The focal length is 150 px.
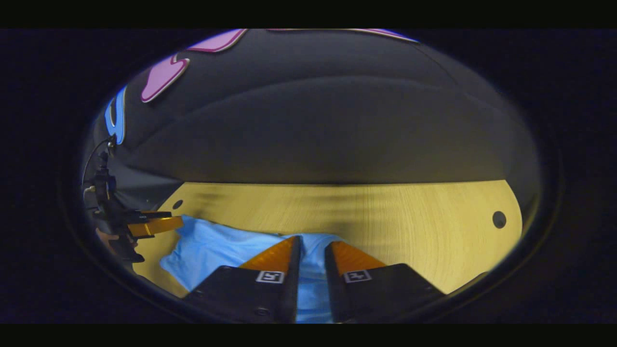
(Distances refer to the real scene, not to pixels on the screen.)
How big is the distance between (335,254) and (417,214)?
207 millimetres

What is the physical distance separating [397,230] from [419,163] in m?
0.140

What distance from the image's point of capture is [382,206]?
24.4 cm

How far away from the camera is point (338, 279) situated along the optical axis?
0.068 meters

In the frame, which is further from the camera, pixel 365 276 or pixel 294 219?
pixel 294 219

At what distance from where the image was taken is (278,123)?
0.541 ft

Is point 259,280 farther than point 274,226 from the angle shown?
No

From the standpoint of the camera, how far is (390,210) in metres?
0.233

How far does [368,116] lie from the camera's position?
0.138m

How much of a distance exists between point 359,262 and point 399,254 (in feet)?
0.470

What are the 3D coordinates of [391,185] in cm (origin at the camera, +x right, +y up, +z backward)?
(17.7, -0.2, -27.7)

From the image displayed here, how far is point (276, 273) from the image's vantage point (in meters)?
0.072

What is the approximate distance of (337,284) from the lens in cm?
6.3

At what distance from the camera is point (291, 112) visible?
0.146 meters

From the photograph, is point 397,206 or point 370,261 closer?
point 370,261

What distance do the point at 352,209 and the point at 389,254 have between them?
120 millimetres

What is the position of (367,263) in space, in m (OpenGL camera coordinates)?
(0.043, -0.066, -0.086)
